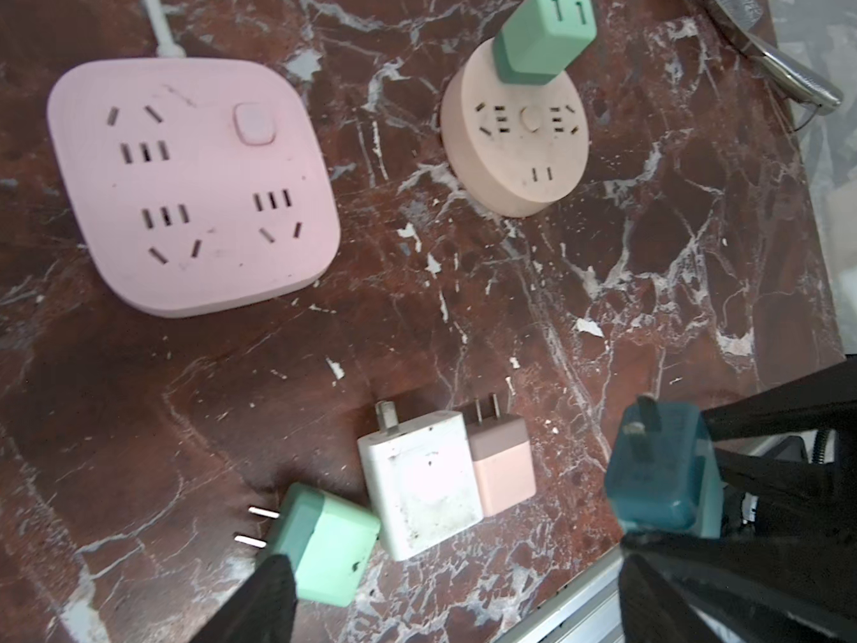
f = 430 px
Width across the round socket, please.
I'd say 10.3cm.
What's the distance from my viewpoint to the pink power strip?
Roughly 18.1cm.
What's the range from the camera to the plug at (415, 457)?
The plug at (415, 457) sits about 21.8cm away.
